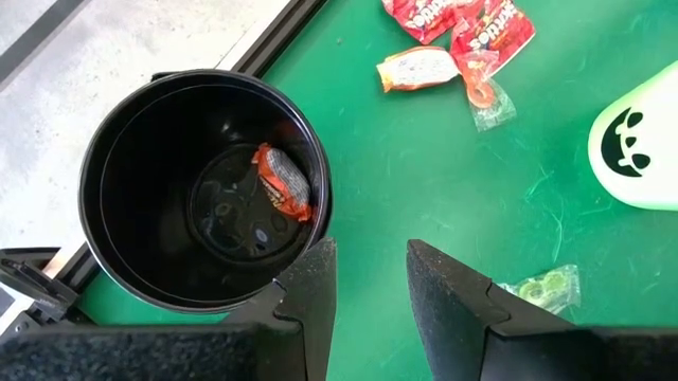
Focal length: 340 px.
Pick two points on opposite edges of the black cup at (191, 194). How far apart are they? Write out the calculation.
Physical span ≈ 14.5 cm
Opposite edges: (104, 270), (295, 106)
Span in the image = √((295 − 104)² + (270 − 106)²) = 252 px
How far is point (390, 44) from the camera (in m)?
0.338
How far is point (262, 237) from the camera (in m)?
0.307
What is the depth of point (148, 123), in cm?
22.9
